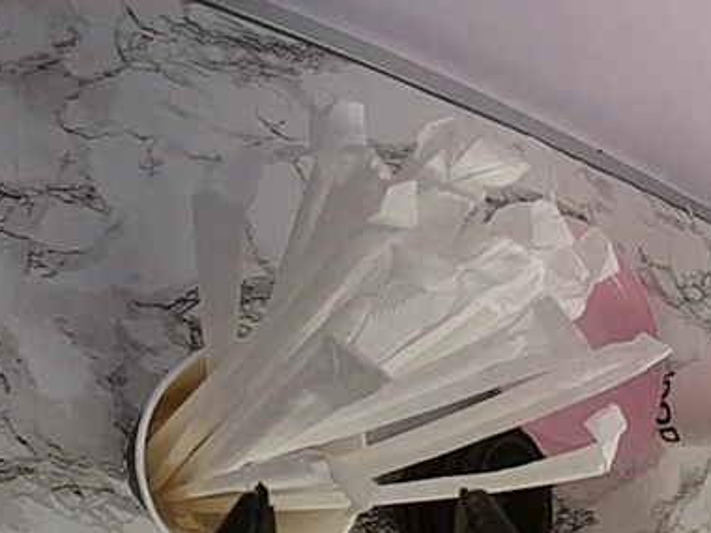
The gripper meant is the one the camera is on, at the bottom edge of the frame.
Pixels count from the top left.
What lateral offset do the fingertips have to make up to be aligned with the straws at column 386, row 328 in centimetres? Reply in plain English. For the straws at column 386, row 328: 0.5 cm right.
Along the line the hand is pointing, how far ahead of the fingertips does the straws at column 386, row 328 lie in centimetres? Reply in plain English. About 6.0 cm.
